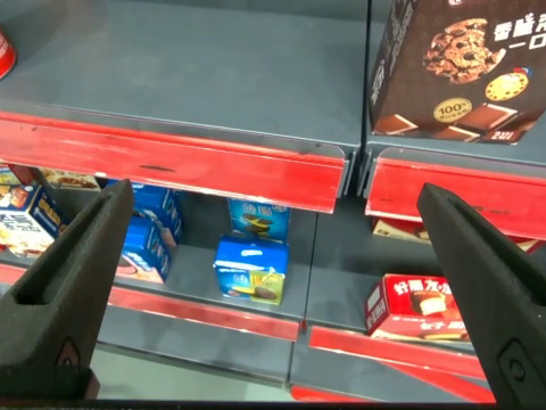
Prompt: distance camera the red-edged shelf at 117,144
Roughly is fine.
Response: Around 27 cm.

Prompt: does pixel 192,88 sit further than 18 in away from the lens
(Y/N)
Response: N

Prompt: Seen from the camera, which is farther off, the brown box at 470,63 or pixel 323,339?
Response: That would be pixel 323,339.

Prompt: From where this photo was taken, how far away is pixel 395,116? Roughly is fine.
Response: I'd say 23 cm.

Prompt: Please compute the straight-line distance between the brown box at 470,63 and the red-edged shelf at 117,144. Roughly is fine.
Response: I get 23 cm.

